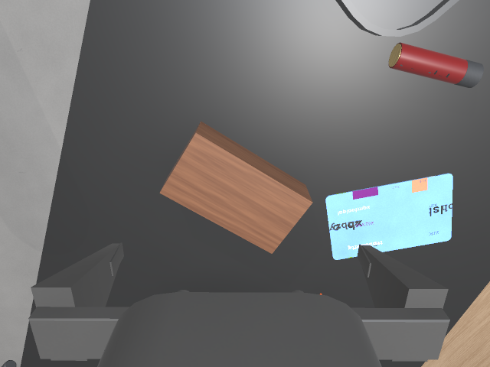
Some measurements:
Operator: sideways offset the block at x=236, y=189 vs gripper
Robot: left 0.3 cm
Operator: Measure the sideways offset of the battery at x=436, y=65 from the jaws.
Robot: right 10.9 cm
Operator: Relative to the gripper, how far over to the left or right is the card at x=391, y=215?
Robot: right 10.6 cm
